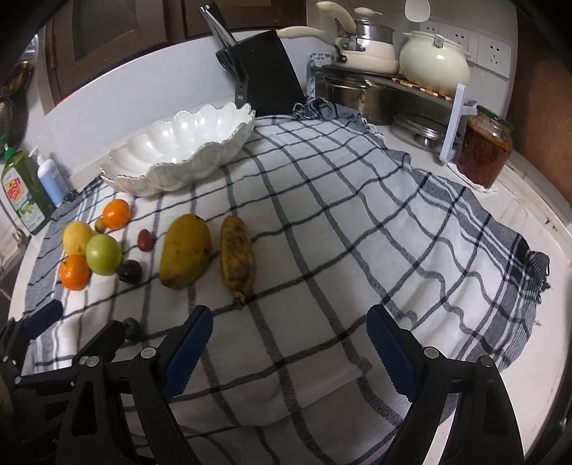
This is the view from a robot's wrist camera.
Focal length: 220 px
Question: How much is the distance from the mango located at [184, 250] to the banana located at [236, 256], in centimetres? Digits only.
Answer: 4.7

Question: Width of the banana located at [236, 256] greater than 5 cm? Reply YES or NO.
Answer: NO.

